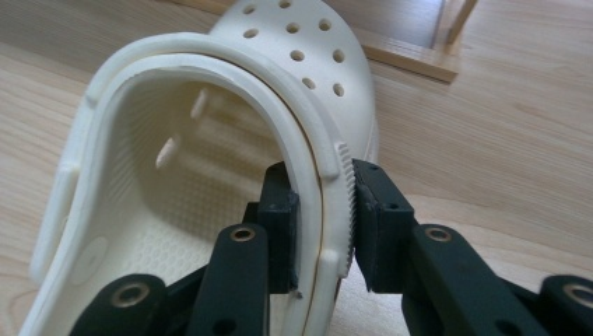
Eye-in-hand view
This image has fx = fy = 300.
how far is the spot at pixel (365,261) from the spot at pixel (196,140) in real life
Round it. approx. 12 centimetres
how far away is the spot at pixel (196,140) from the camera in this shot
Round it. approx. 17 centimetres
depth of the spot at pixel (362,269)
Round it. approx. 8 centimetres
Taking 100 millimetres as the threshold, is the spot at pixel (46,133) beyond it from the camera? yes
